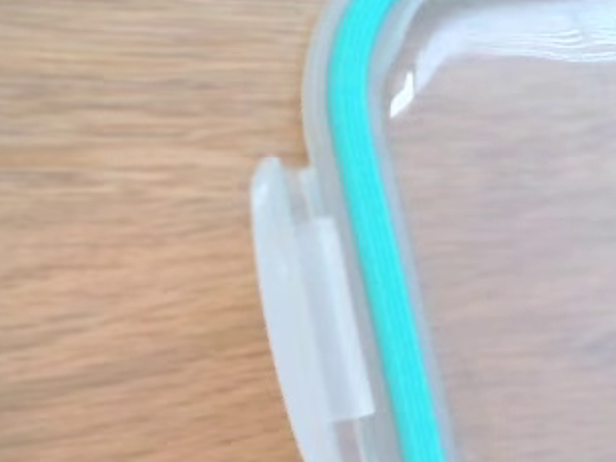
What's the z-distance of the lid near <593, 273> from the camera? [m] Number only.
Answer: 0.211
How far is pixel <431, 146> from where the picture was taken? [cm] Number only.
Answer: 20.6
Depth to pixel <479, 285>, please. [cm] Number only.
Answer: 20.3
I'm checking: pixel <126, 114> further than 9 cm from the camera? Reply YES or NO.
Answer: YES
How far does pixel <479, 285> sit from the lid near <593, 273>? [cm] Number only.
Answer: 2.2
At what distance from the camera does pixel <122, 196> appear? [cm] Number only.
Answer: 18.7
